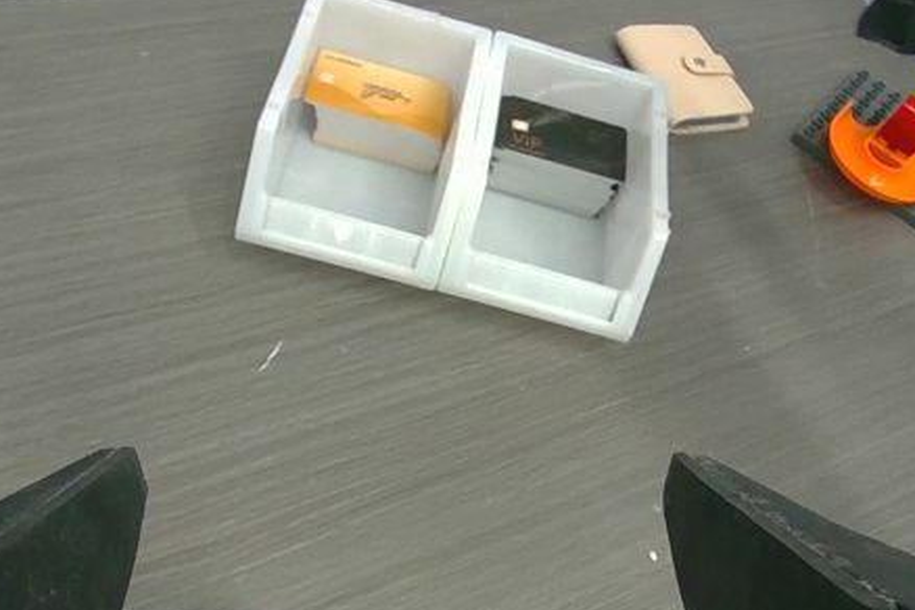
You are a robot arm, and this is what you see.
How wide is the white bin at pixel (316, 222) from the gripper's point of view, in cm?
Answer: My estimate is 12.8 cm.
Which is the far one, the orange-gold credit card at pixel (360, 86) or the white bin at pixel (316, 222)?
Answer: The orange-gold credit card is further.
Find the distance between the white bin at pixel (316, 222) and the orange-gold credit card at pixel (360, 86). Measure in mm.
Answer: It comes to 129 mm.
